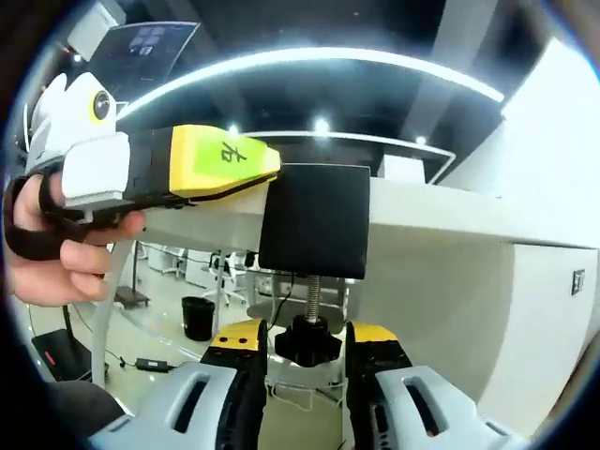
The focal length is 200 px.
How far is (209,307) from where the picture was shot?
1148 millimetres

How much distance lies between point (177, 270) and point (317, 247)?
304.3 cm

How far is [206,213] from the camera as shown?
3.93 inches

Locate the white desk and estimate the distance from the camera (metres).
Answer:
(422, 211), 0.080 metres

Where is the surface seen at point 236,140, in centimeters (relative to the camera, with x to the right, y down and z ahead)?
(-2.8, -3.4, 6.8)

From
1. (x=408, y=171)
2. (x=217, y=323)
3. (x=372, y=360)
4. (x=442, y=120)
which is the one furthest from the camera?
(x=408, y=171)

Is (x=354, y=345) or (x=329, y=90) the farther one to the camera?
(x=329, y=90)

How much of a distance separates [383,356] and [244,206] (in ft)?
0.31

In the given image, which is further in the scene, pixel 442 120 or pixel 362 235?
pixel 442 120

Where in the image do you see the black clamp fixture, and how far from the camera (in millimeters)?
[314,231], 83 millimeters

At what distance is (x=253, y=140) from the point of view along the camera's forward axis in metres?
0.07

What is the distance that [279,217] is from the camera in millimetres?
86

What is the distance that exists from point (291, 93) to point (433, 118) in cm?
220.0

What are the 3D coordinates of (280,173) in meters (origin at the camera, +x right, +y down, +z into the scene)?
(-0.013, -0.025, 0.092)

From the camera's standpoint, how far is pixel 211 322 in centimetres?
113.5

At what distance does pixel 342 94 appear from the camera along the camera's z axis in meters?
2.32

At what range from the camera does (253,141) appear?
7.3 cm

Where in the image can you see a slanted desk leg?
[103, 328]

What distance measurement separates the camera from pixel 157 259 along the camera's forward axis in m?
2.25

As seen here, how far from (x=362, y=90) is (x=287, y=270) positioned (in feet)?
9.61

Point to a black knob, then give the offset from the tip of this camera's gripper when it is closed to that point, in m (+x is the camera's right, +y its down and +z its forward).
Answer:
(307, 344), offset (-0.012, 0.007, -0.037)
